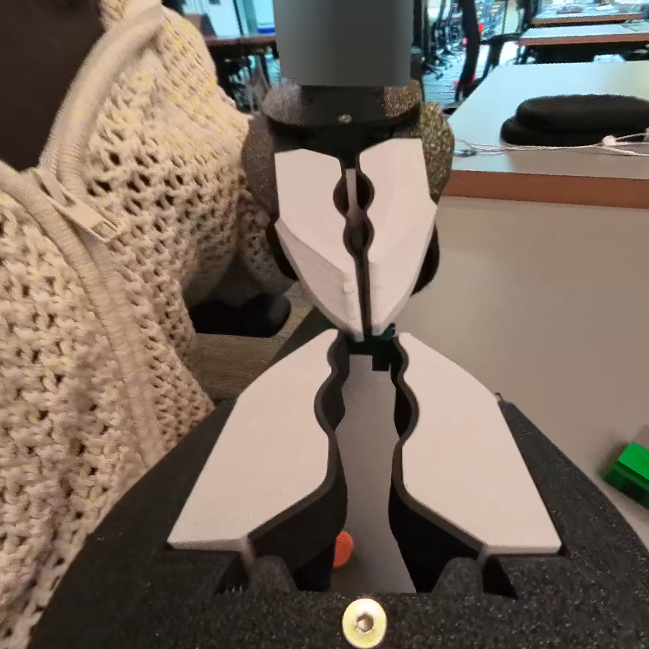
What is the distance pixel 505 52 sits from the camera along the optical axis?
3532mm

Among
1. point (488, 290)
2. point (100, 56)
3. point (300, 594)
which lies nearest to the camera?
point (300, 594)

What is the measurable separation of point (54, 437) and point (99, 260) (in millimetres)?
71

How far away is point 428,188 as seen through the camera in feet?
0.467

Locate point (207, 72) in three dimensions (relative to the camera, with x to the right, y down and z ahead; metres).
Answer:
(-0.082, -0.183, 0.315)

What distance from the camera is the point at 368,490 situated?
0.175 meters

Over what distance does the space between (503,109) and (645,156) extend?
0.360 m

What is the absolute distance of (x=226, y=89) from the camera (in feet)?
11.607

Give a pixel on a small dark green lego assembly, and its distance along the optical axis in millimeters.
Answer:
(374, 346), 131 millimeters

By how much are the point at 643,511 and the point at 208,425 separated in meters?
0.191

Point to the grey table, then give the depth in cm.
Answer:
(574, 330), 24.8 cm

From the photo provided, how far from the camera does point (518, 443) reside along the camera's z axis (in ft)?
0.246

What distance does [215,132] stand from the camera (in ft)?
0.996

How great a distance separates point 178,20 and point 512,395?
0.339 metres

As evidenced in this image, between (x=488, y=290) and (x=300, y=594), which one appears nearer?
(x=300, y=594)

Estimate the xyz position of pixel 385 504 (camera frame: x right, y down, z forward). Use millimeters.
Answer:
(31, 88, 168)

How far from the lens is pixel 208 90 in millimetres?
313

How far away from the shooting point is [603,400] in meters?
0.195
